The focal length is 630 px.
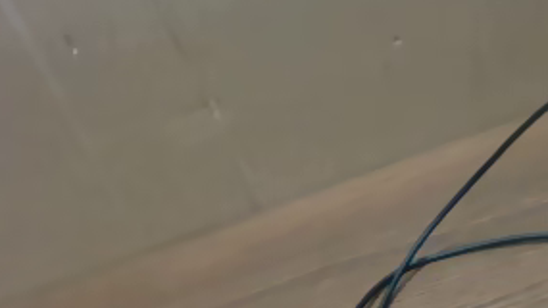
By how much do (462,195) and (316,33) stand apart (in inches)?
8.06

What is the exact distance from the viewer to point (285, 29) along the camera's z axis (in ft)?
1.958

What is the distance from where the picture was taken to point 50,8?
0.626m

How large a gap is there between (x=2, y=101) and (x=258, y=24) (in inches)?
11.08

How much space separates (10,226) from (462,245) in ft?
1.716

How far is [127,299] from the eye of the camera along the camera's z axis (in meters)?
0.656

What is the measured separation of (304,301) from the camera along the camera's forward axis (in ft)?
1.611

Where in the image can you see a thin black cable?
(504,241)

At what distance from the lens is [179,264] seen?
0.675 m

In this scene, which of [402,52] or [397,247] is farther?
[402,52]

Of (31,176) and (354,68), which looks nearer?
(354,68)

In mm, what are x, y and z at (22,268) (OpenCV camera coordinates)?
(-293, 136, 759)

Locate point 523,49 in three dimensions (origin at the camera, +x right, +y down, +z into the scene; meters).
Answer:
(0.233, -0.098, 0.566)

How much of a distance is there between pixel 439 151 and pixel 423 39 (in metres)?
0.114

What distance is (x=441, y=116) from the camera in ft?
1.981

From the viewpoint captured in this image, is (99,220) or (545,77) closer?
(545,77)

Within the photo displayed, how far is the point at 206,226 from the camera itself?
27.43 inches

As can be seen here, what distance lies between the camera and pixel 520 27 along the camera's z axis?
0.559 m
